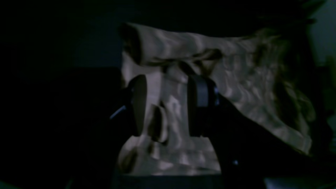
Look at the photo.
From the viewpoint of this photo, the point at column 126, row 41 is 0.202 m away.
